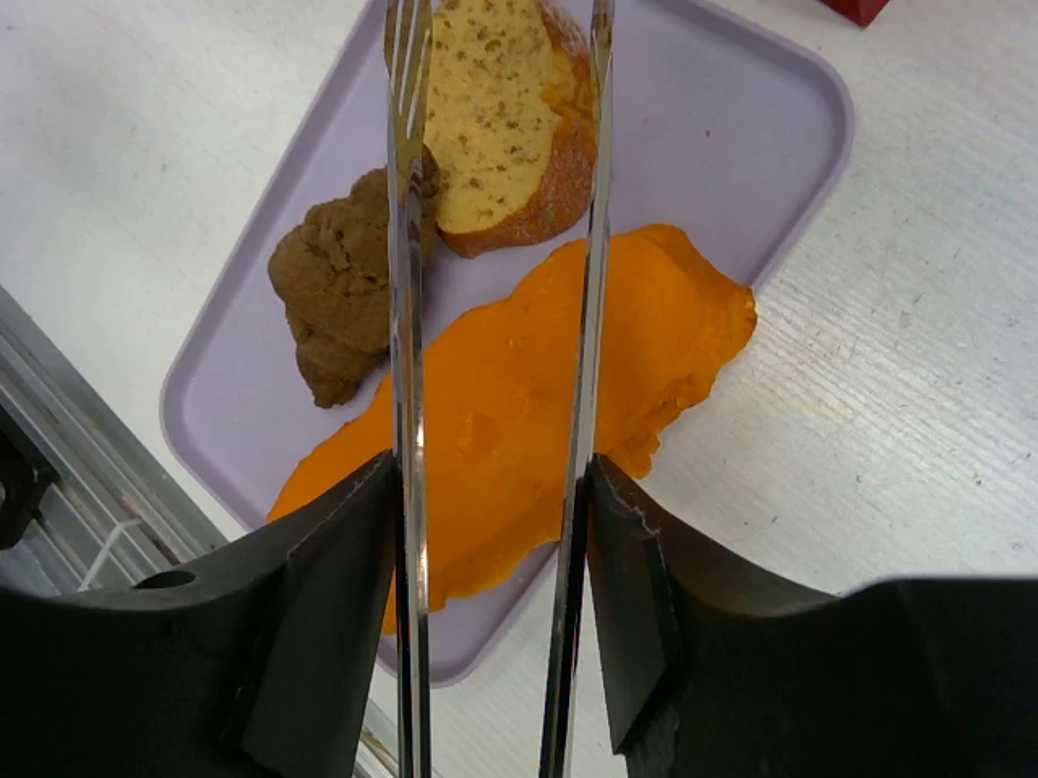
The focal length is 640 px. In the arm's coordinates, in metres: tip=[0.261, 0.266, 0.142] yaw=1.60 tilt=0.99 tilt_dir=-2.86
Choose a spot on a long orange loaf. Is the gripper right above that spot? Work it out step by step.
Long orange loaf: pixel (678, 320)
Where the gripper would land: (568, 459)
Error right in the image ≈ 0.034 m
Error up in the image ≈ 0.046 m
Image right, in the arm's axes = (cos(yaw), sin(yaw)) = (cos(1.60), sin(1.60)) = (-0.029, 1.000)
Image up, in the arm's axes = (-sin(yaw), cos(yaw)) = (-1.000, -0.029)
Move = error right × image right + error up × image up = 0.034 × (-0.029, 1.000) + 0.046 × (-1.000, -0.029) = (-0.047, 0.033) m
New position = tip + move = (0.261, 0.266) + (-0.047, 0.033) = (0.214, 0.299) m
Length of the move = √((-0.047)² + 0.033²) = 0.057 m
Lined up (within 0.02 m)? 0.057 ≥ 0.02, so no
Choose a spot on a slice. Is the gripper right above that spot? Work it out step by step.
Slice: pixel (510, 120)
Where the gripper would land: (568, 459)
Error right in the image ≈ -0.034 m
Error up in the image ≈ 0.134 m
Image right, in the arm's axes = (cos(yaw), sin(yaw)) = (cos(1.60), sin(1.60)) = (-0.029, 1.000)
Image up, in the arm's axes = (-sin(yaw), cos(yaw)) = (-1.000, -0.029)
Move = error right × image right + error up × image up = -0.034 × (-0.029, 1.000) + 0.134 × (-1.000, -0.029) = (-0.133, -0.038) m
New position = tip + move = (0.261, 0.266) + (-0.133, -0.038) = (0.128, 0.228) m
Length of the move = √((-0.133)² + (-0.038)²) = 0.138 m
Lined up (within 0.02 m)? 0.138 ≥ 0.02, so no
